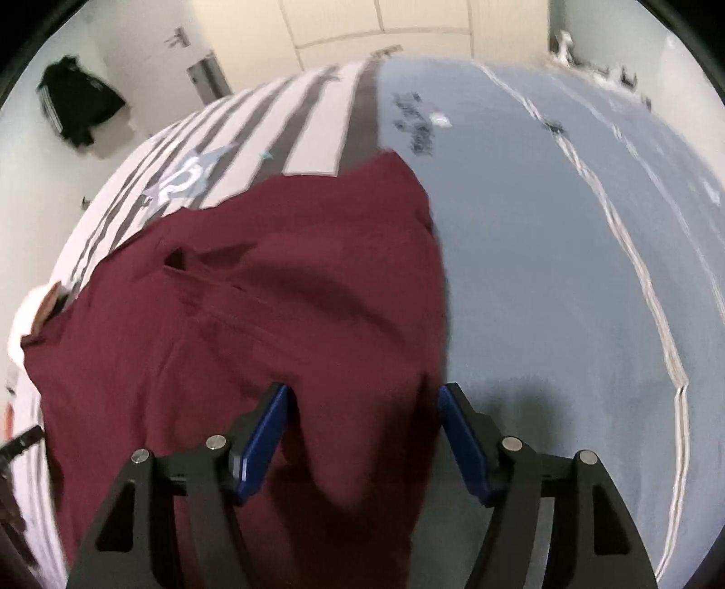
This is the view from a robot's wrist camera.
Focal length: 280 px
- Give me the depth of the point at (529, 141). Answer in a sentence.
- The distance between the lens and the point at (529, 141) is 25.5 cm.
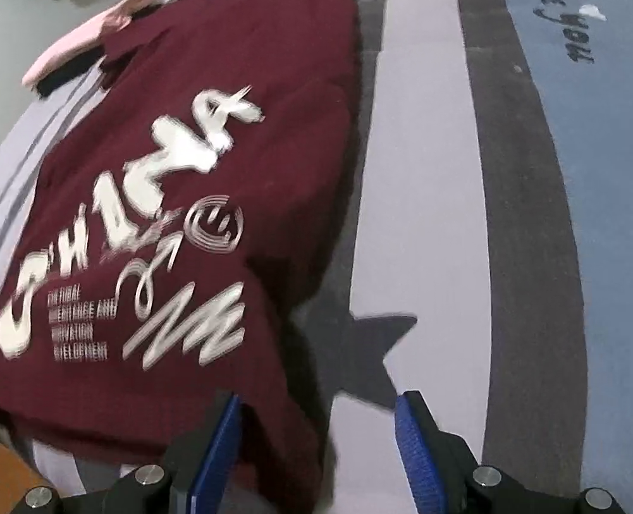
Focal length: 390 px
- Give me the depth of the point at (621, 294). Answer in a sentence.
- The distance between the lens and the point at (621, 294) is 12.4 cm.
